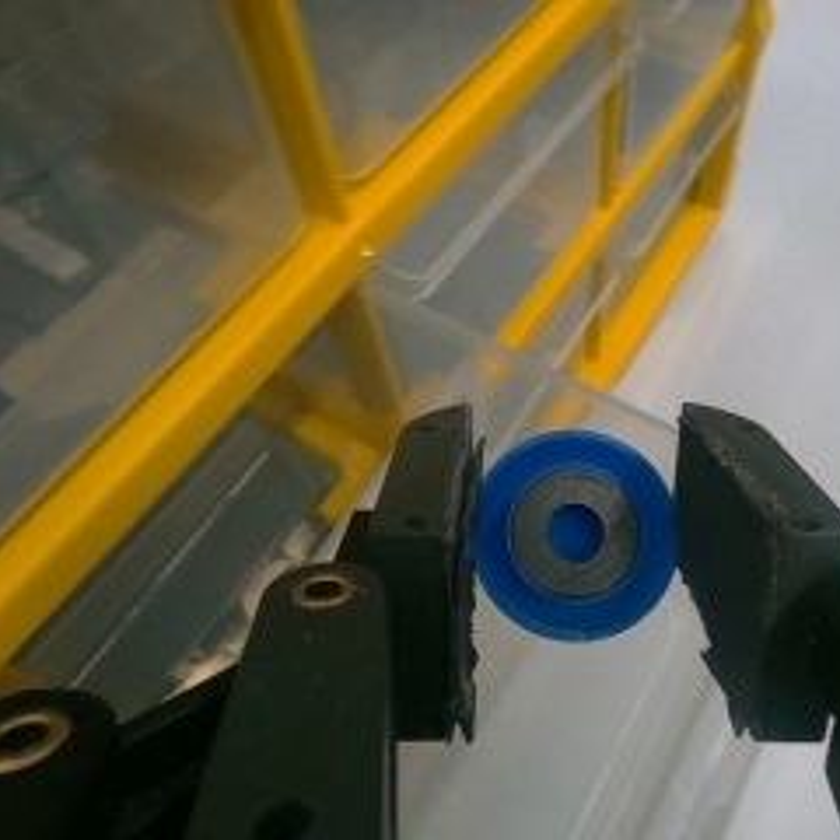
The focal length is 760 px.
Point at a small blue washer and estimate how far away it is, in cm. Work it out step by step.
Position in the image: (579, 453)
Opposite edges: (575, 432), (575, 638)
Size in the image = 638 − 432 = 206 px
True size ≈ 2.4 cm
Depth = focal length × true size / size in the image = 760 × 2.4 / 206 = 8.9 cm
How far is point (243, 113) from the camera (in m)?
0.124
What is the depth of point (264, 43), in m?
0.118
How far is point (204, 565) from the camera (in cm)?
21.9
